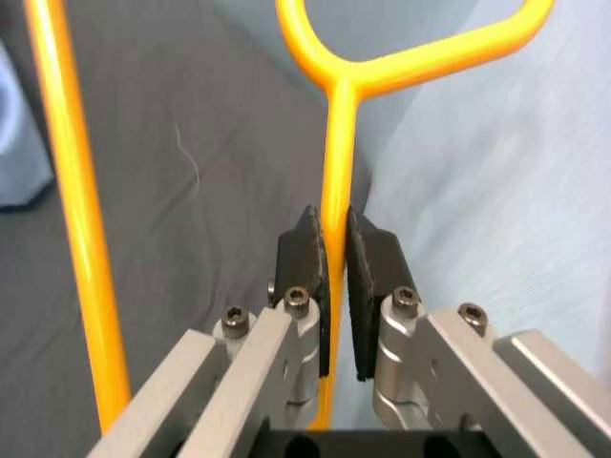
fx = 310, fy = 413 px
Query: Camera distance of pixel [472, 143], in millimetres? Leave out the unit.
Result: 206
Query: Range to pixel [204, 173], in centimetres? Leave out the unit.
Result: 31.8
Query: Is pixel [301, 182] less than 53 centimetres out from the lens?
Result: yes
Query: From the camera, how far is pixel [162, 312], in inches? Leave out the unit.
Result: 9.8
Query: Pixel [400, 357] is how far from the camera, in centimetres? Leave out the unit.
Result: 8.4
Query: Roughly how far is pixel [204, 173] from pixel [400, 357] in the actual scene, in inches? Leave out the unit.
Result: 10.8
